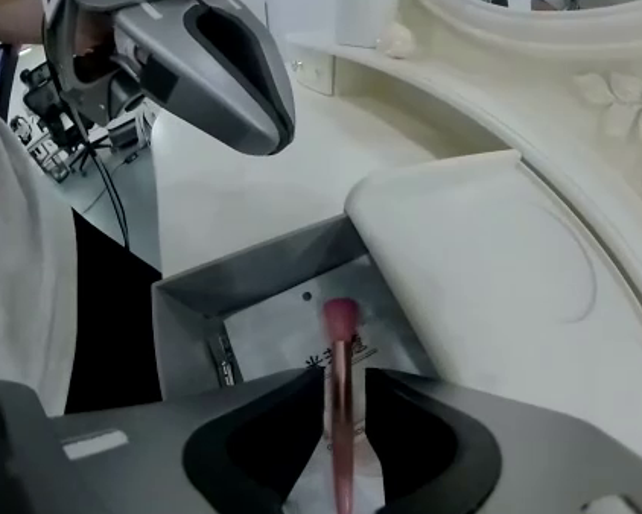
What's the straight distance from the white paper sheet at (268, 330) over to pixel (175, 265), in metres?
~0.114 m
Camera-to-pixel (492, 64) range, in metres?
~0.180 m
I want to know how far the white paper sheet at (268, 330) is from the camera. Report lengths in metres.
~0.138 m
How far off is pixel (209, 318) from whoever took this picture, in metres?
~0.143 m
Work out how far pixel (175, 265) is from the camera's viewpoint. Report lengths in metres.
~0.187 m
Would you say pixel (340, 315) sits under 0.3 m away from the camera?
yes
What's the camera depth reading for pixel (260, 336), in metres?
~0.136 m
